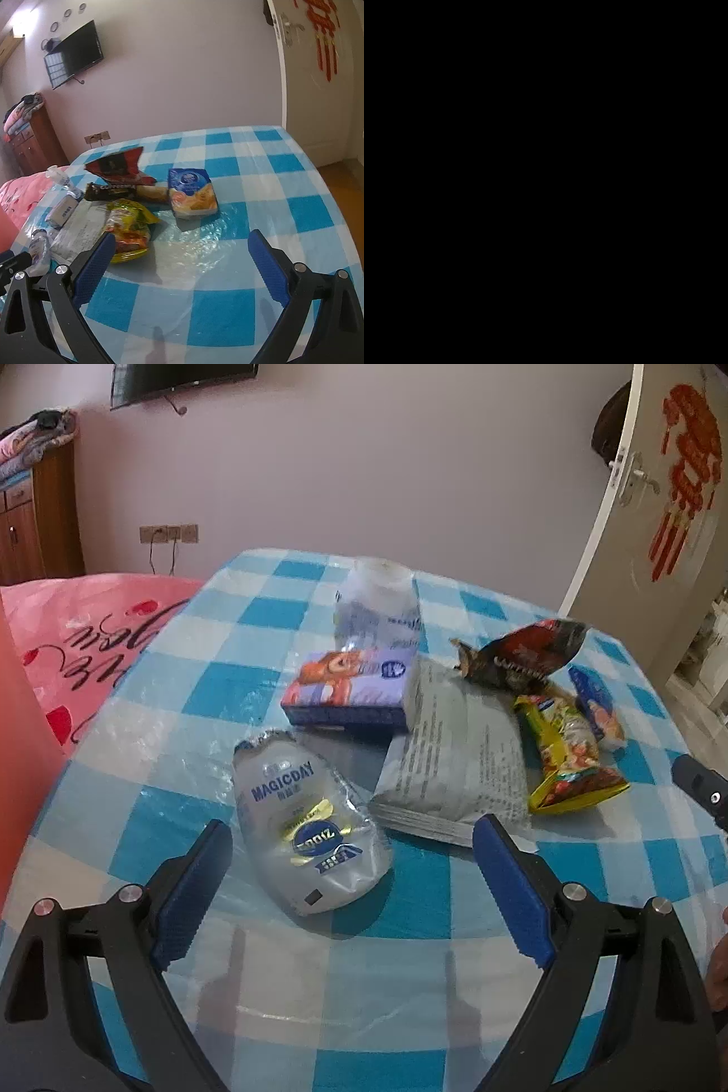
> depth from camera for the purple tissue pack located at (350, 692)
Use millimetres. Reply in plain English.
It's about 183 mm away.
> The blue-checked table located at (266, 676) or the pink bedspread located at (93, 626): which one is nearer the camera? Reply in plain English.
The nearer one is the blue-checked table.
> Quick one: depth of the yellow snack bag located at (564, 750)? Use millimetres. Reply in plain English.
Somewhere near 192 mm.
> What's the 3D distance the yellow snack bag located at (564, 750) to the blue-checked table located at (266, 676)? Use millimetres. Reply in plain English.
Just about 207 mm.
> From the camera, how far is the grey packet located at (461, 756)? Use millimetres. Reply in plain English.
187 mm from the camera.
